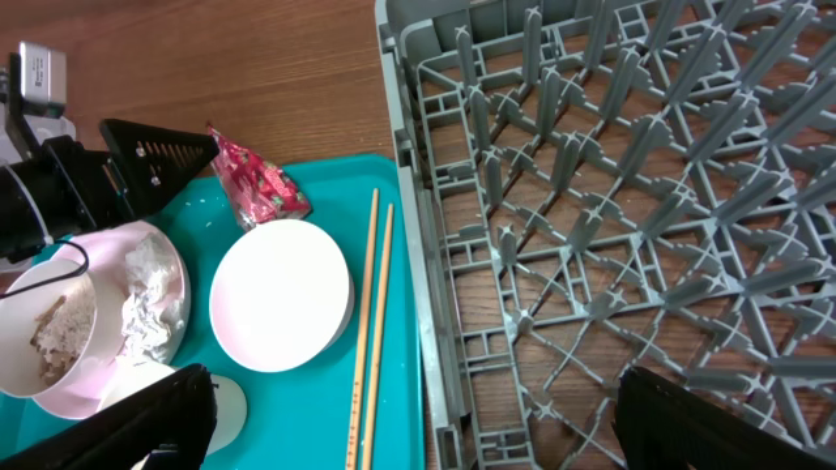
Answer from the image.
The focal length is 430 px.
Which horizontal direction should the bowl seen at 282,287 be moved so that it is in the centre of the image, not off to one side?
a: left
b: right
b: right
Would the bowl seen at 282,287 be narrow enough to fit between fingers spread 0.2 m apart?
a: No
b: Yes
b: Yes
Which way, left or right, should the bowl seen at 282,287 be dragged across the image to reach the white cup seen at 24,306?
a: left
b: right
a: left
